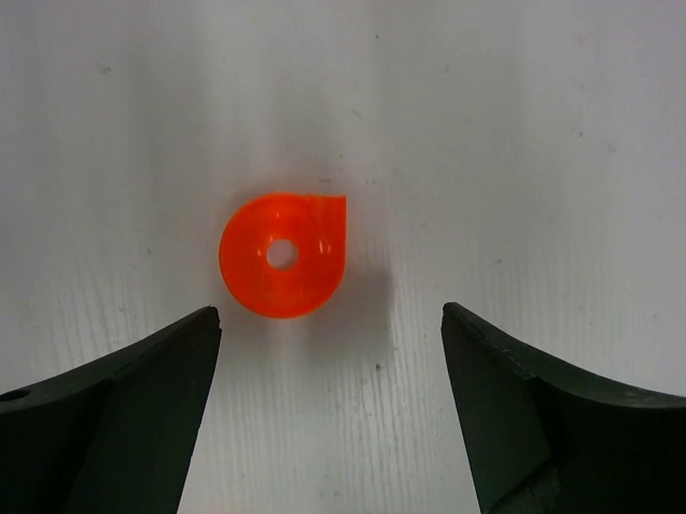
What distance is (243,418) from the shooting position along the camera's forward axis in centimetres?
17.7

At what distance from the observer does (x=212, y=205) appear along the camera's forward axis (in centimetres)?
17.0

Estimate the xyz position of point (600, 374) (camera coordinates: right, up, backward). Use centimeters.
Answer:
(12.6, -5.6, -20.7)

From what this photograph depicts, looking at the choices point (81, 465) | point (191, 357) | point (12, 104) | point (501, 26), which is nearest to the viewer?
point (81, 465)

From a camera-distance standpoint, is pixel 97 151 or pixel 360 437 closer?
pixel 97 151

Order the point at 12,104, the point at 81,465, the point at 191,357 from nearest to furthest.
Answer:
the point at 81,465 → the point at 191,357 → the point at 12,104

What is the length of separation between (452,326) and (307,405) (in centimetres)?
8.1

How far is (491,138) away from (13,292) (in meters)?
0.20

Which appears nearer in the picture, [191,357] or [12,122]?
[191,357]

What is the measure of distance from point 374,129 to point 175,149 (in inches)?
3.20

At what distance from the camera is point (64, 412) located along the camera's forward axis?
6.7 centimetres

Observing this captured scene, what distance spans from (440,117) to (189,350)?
0.14m

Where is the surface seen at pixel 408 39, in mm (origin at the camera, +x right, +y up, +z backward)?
(27, 95, -180)

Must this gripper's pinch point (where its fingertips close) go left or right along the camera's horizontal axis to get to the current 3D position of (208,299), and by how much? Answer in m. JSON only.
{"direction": "left", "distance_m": 0.050}

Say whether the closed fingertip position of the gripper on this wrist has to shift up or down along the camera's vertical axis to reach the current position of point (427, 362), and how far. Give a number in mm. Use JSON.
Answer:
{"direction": "down", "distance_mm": 27}

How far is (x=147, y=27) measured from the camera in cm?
16.1

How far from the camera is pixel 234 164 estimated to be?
0.17 metres

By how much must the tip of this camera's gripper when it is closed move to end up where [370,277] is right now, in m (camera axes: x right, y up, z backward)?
(0.016, 0.011, -0.034)

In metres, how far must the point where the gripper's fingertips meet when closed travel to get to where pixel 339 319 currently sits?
0.03

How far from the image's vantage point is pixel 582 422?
0.06m

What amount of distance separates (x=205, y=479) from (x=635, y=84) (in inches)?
10.49

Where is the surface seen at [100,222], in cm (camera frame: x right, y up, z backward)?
(-9.5, 1.5, -16.2)

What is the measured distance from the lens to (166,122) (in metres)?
0.17

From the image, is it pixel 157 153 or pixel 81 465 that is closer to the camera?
pixel 81 465

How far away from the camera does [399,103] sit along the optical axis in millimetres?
181

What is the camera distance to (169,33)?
0.16 metres

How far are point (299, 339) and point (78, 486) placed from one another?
0.11 m
